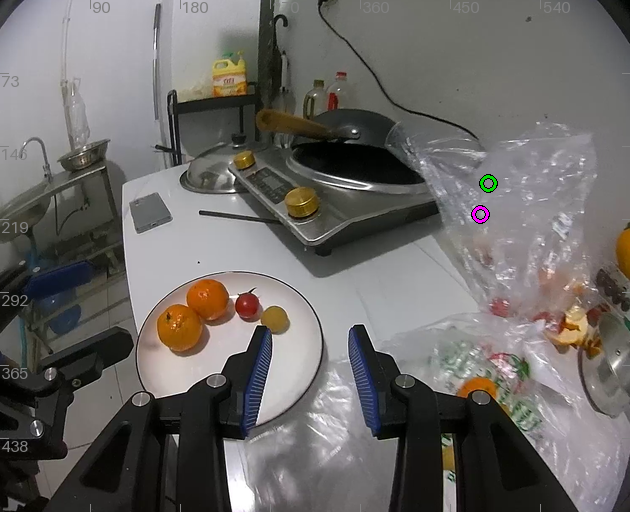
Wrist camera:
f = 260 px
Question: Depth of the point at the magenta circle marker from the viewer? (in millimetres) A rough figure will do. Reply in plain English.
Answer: Around 306 mm.

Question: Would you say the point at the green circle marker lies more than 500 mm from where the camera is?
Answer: No.

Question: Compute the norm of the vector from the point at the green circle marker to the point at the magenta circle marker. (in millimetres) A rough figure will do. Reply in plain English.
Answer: The distance is about 63 mm.

